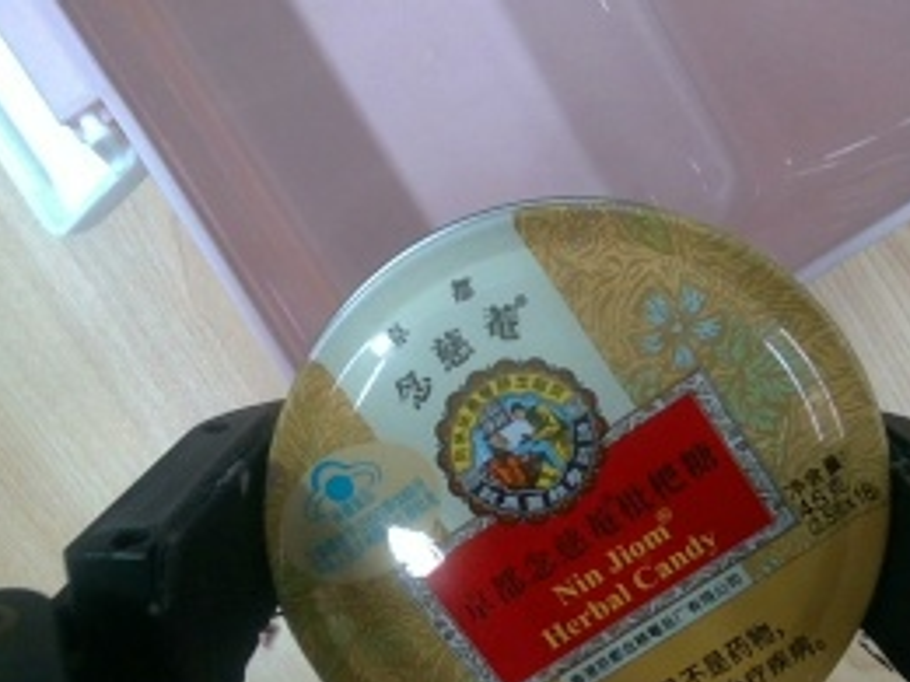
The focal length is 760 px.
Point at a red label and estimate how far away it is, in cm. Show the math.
Location: (544, 582)
Opposite edges: (468, 632), (733, 455)
Apparent size = √((733 − 468)² + (632 − 455)²) = 319 px
True size ≈ 3.3 cm
Distance = focal length × true size / apparent size = 760 × 3.3 / 319 = 7.9 cm
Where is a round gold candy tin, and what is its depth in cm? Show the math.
Location: (575, 498)
Opposite edges: (267, 500), (887, 500)
Apparent size = 887 − 267 = 620 px
True size ≈ 6.6 cm
Distance = focal length × true size / apparent size = 760 × 6.6 / 620 = 8.1 cm
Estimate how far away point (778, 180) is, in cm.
24.6
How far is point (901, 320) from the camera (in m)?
0.28
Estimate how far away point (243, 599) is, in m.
0.08
